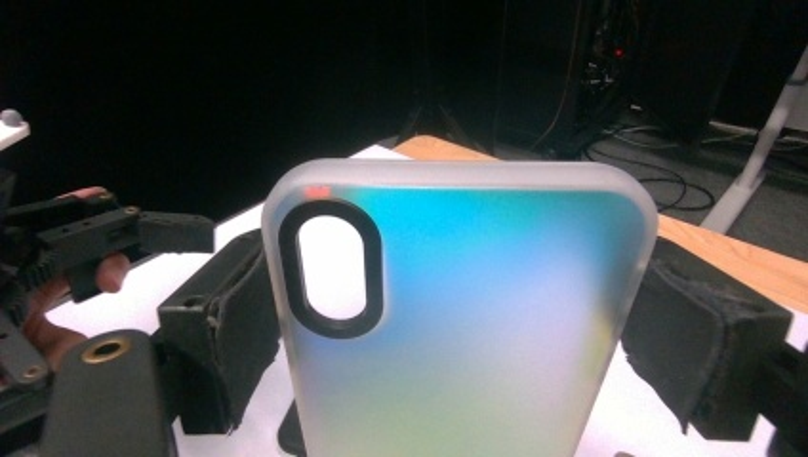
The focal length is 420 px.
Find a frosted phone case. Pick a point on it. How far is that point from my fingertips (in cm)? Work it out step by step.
Where the fingertips would meet: at (435, 259), depth: about 11.2 cm
Frosted phone case: at (458, 315), depth: about 7.7 cm
Ahead = object depth - fingertip depth = 7.7 - 11.2 = -3.5 cm
Right of the fingertips: about 0.1 cm
Down from the fingertips: about 0.8 cm
Distance = sqrt(ahead^2 + right^2 + down^2) = sqrt((-3.5)^2 + 0.1^2 + 0.8^2) = 3.6 cm
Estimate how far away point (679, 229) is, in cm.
43.1
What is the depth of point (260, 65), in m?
1.079
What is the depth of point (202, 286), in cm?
7.0
